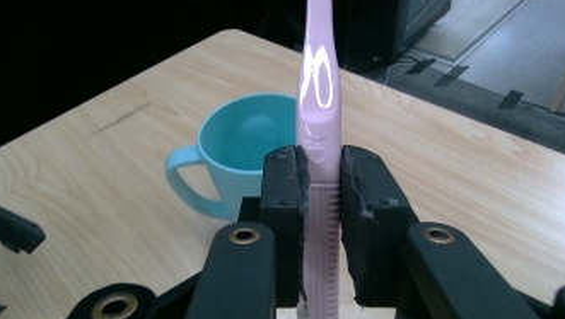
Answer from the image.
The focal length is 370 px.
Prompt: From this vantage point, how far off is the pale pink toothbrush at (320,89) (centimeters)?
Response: The pale pink toothbrush at (320,89) has a depth from the camera of 9.3 cm.

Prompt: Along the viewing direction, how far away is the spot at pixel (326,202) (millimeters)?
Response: The depth of the spot at pixel (326,202) is 97 mm.

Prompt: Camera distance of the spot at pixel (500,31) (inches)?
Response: The spot at pixel (500,31) is at a depth of 70.5 in.

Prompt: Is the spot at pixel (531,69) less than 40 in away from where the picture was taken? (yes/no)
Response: No

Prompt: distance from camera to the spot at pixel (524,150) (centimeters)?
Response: The spot at pixel (524,150) is at a depth of 35.9 cm.

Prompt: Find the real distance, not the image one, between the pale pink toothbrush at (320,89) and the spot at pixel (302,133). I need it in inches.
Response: The vector from the pale pink toothbrush at (320,89) to the spot at pixel (302,133) has a length of 0.5 in.

